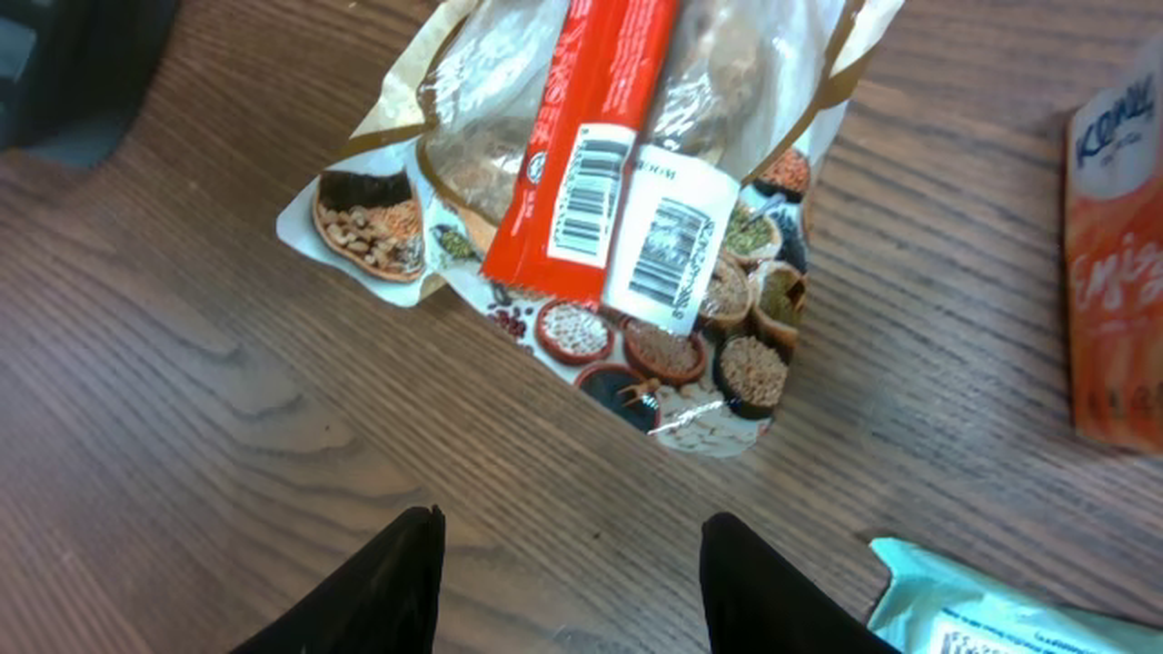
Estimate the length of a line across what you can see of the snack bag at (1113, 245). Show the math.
Physical span: about 7.1 cm
Edge pixels: (1113, 88), (1113, 442)
Span in pixels = 442 - 88 = 354 px
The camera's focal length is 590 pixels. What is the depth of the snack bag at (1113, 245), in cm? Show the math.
Distance from the camera = focal length * physical span / span in pixels = 590 * 7.1 / 354 = 11.8 cm
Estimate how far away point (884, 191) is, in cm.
15.1
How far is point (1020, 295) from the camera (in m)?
0.137
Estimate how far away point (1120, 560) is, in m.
0.125
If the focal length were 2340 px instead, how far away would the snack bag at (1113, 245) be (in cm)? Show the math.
Distance from the camera = focal length * physical span / span in pixels = 2340 * 7.1 / 354 = 46.9 cm
